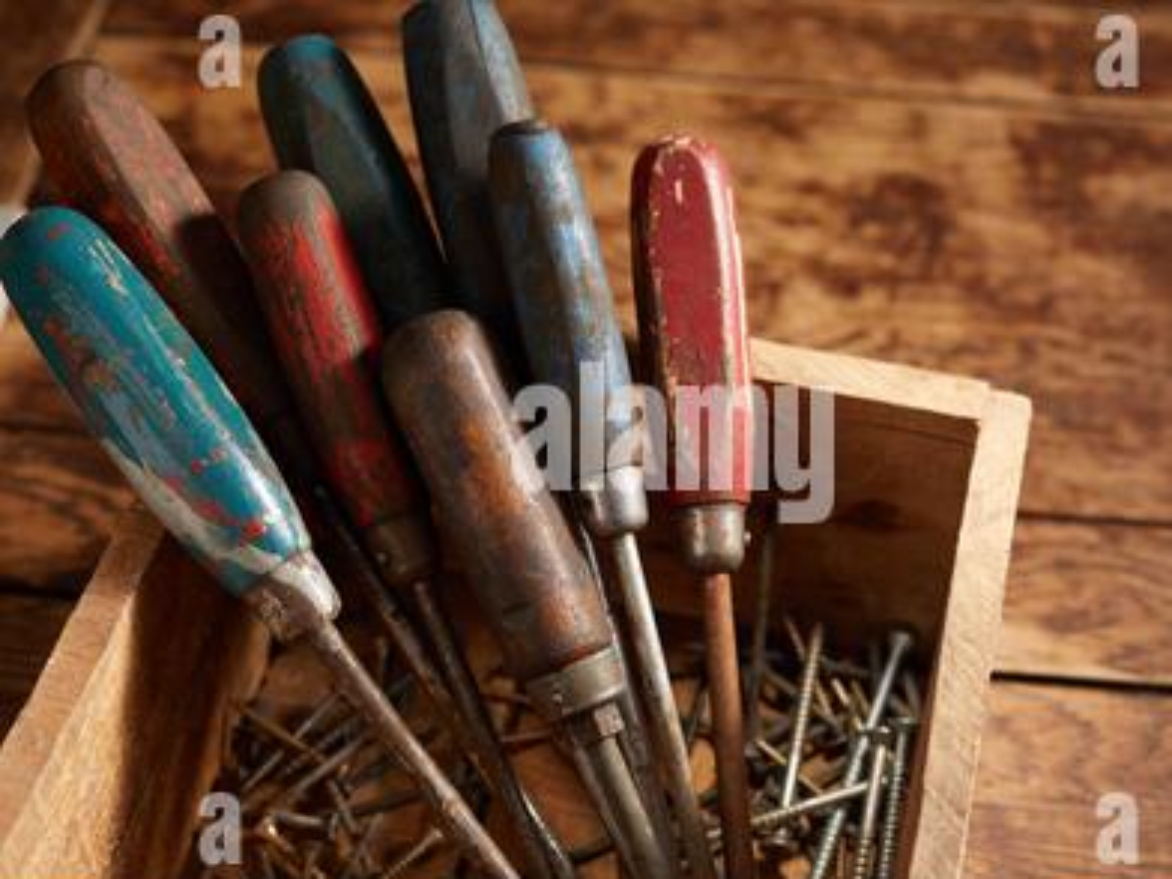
Q1. How long is the screwdriver handle at x=162, y=231 physically in centimetres?
A1. around 12.9 cm

Q2. Looking at the picture, what's the actual width of the screwdriver handle at x=162, y=231 in centimetres?
A2. around 2.6 cm

Q3. How distant is the screwdriver shaft at x=728, y=736 from the screwdriver at x=593, y=390 in centimetres?
A3. around 10.2 cm

